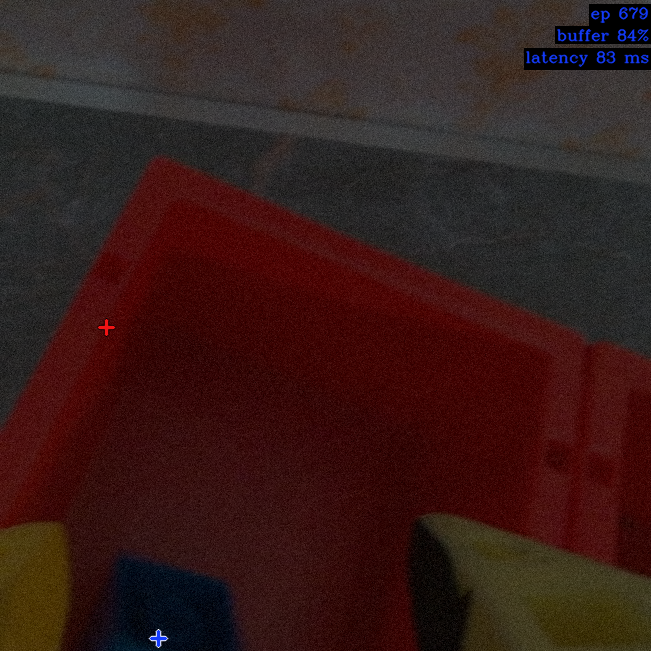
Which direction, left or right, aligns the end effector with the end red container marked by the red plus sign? Left.
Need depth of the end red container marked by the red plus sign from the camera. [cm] Approx. 15.0 cm.
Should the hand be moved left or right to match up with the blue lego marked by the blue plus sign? Left.
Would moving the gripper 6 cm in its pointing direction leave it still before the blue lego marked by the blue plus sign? No.
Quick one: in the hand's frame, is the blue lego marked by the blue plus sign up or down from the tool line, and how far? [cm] 6.5 cm down.
